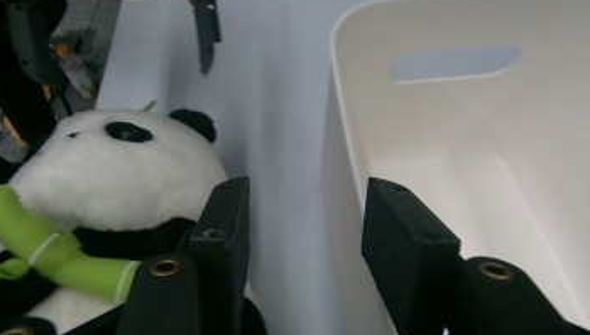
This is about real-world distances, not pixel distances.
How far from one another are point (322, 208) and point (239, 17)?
0.251 m

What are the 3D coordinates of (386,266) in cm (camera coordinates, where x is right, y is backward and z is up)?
(2.1, -8.7, -2.3)

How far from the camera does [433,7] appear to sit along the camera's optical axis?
20.2cm

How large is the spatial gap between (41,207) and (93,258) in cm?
4.2

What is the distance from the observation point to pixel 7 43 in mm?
366

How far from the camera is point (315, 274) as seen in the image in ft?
0.881

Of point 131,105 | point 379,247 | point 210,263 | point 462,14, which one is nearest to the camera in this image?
point 210,263

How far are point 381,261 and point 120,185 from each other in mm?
146

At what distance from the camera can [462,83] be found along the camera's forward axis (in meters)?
0.257

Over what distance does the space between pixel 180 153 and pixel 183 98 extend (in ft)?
0.515

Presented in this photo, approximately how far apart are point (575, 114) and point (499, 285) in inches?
9.77

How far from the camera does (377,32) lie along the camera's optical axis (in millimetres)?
208

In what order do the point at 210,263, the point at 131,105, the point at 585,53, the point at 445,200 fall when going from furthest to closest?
the point at 131,105 > the point at 445,200 > the point at 585,53 > the point at 210,263

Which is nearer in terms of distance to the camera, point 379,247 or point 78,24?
point 379,247

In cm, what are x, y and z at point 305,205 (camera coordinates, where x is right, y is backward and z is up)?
(0.8, -29.8, -3.1)

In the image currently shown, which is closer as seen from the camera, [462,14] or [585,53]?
[462,14]

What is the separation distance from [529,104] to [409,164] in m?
0.095

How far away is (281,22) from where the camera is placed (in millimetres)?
414

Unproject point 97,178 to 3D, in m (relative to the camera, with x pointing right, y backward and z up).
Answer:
(-0.100, -0.179, -0.006)

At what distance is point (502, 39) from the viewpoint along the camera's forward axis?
0.228 m

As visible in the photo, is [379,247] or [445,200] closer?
[379,247]

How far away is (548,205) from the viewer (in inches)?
11.09

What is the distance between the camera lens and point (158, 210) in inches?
7.57
